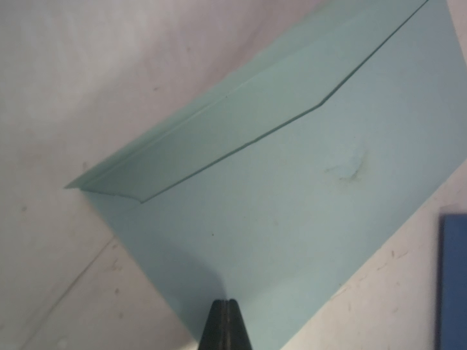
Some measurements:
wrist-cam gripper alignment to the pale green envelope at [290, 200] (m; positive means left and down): (-0.031, -0.036)
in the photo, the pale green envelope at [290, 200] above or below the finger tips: above
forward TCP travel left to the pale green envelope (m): 0.031
